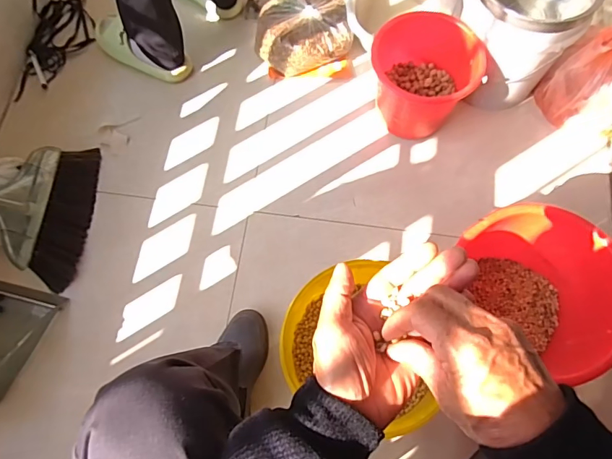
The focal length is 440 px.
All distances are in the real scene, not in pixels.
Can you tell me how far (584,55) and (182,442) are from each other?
1.013m

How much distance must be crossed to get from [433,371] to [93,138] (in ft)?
3.162

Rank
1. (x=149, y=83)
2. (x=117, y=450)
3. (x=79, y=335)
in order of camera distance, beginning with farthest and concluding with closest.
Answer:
(x=149, y=83)
(x=79, y=335)
(x=117, y=450)

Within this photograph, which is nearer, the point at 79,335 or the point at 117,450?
the point at 117,450

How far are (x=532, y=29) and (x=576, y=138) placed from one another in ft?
0.917

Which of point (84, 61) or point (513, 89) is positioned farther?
point (84, 61)

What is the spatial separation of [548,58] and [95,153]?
3.170 feet

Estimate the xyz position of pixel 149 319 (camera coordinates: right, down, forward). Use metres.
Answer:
(-0.316, 0.187, 0.872)

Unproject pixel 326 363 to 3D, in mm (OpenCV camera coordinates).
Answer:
(15, 97, 302)

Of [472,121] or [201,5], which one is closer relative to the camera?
[472,121]

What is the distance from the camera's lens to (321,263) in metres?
0.914

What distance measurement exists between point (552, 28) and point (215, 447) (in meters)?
0.913

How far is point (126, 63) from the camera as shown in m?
1.083

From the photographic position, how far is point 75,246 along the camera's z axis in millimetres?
910

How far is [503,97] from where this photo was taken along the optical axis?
1005mm

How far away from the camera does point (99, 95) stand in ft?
3.500

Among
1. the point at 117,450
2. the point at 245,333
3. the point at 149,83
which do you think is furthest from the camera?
the point at 149,83

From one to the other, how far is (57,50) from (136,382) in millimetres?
1050

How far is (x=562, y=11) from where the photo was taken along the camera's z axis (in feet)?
3.029

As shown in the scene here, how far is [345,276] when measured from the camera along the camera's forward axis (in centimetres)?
33.9

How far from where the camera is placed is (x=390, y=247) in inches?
36.53

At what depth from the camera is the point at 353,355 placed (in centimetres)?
30.6

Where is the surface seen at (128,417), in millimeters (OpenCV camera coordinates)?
(-133, 143, 317)
